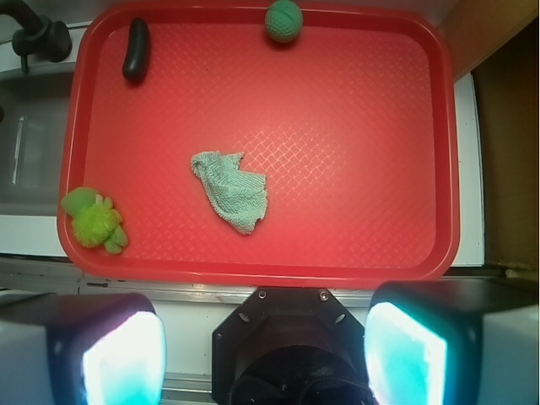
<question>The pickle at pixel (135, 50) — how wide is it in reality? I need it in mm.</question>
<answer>Something like 24 millimeters.</answer>
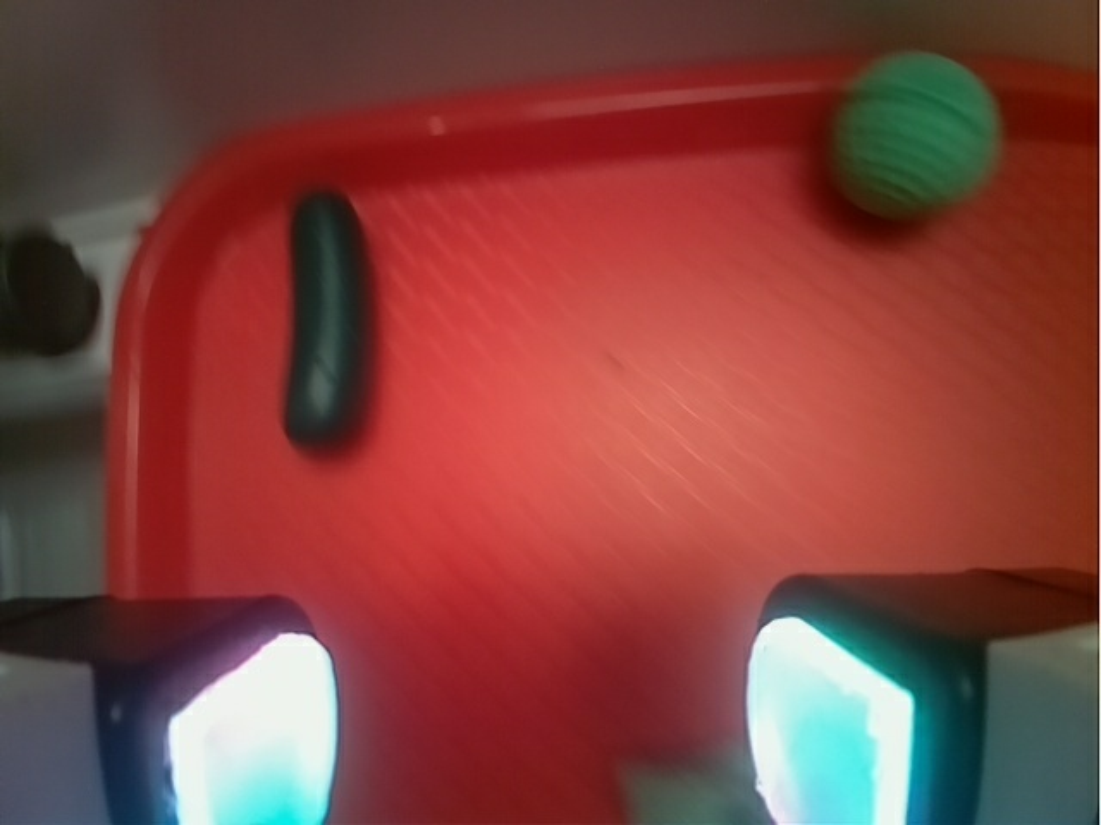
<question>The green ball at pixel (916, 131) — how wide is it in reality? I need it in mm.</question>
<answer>Something like 42 millimeters.</answer>
